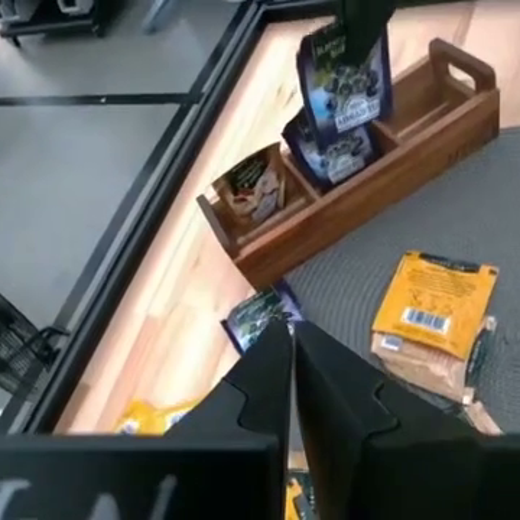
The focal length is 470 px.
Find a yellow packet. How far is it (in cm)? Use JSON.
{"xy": [436, 301], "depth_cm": 32.7}
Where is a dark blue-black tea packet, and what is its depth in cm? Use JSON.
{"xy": [347, 91], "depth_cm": 29.0}
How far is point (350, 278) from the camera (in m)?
0.37
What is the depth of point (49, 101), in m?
2.58
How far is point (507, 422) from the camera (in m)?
0.28
